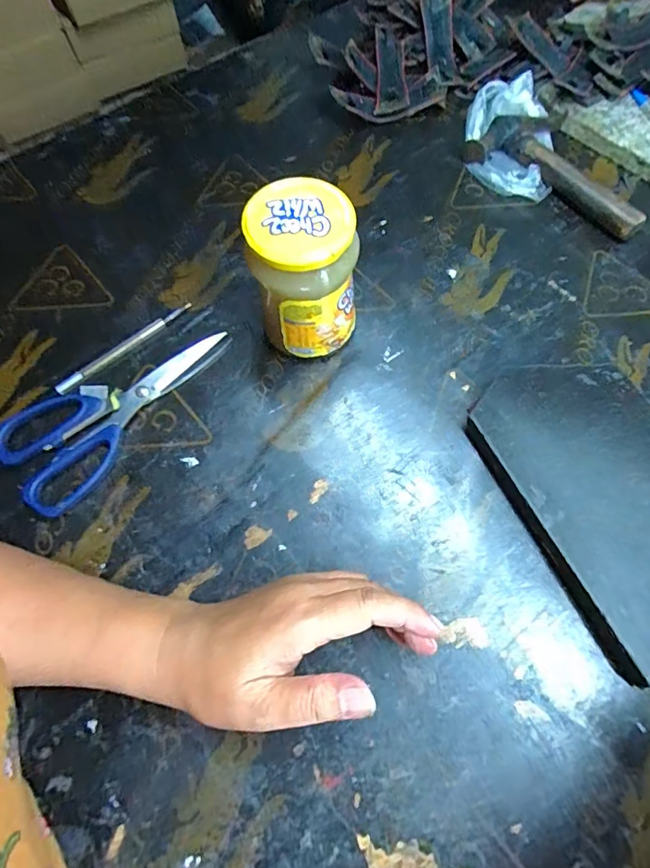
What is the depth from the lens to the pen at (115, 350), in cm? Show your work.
Opposite edges: (56, 392), (191, 305)
Physical span parallel to the image plane: about 14.0 cm
Span in the image = sqrt((191 - 56)^2 + (392 - 305)^2) = 161 px
Focal length: about 460 px
Distance from the camera = focal length * physical span / span in the image = 460 * 14.0 / 161 = 40.0 cm
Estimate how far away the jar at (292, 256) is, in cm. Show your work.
Opposite edges: (293, 177), (313, 358)
Physical span parallel to the image plane: about 13.9 cm
Span in the image = sqrt((313 - 293)^2 + (358 - 177)^2) = 182 px
Distance from the camera = focal length * physical span / span in the image = 460 * 13.9 / 182 = 35.1 cm
